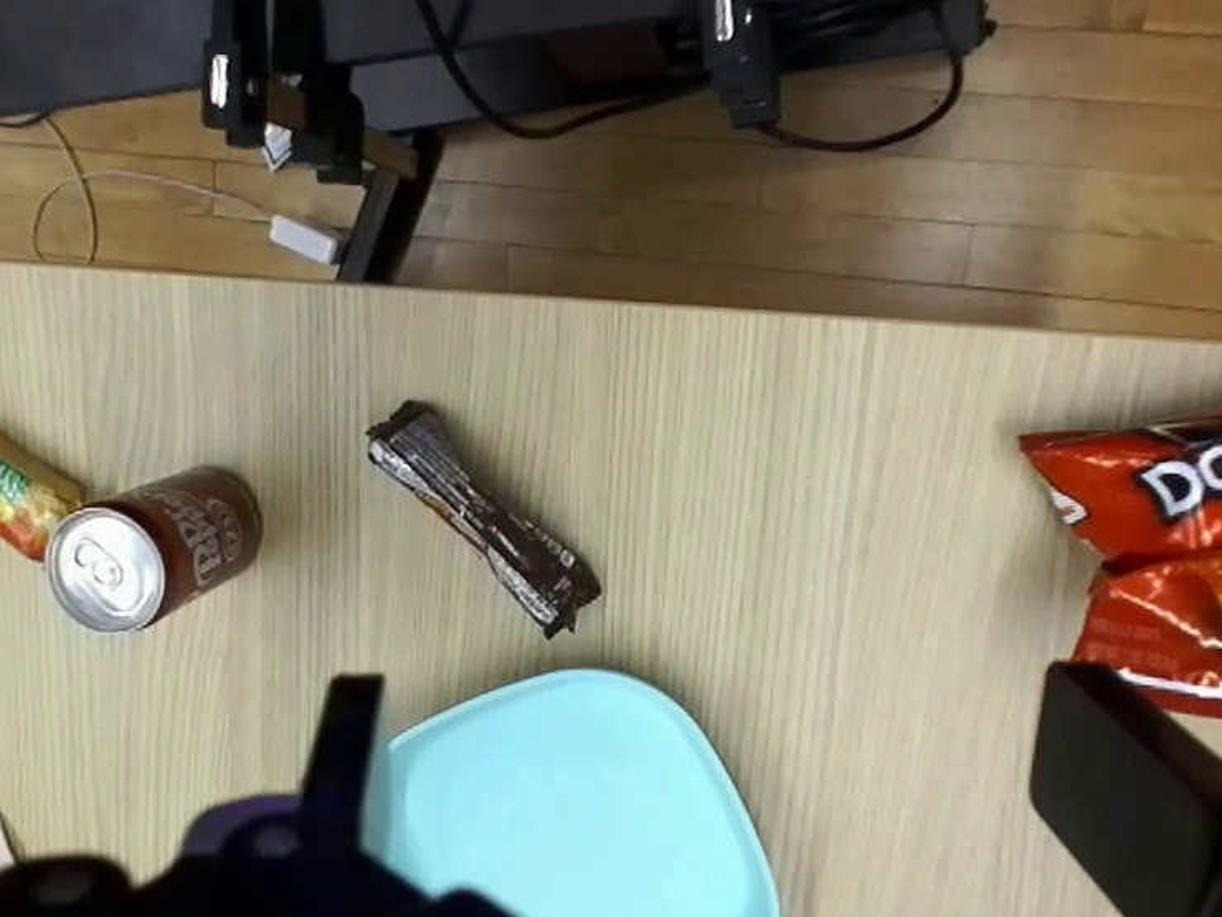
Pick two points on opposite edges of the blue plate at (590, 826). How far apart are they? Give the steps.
Physical size ≈ 19.0 cm
Edges: (412, 728), (780, 904)
Size in the image = sqrt((780 - 412)^2 + (904 - 728)^2) = 408 px
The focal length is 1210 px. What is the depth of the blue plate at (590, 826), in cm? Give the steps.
Depth = focal length * physical size / size in the image = 1210 * 19.0 / 408 = 56.3 cm
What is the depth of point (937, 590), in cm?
53.0
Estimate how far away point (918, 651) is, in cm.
53.8
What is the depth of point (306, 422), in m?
0.573
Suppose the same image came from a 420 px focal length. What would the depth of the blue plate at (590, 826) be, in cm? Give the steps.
Depth = focal length * physical size / size in the image = 420 * 19.0 / 408 = 19.6 cm
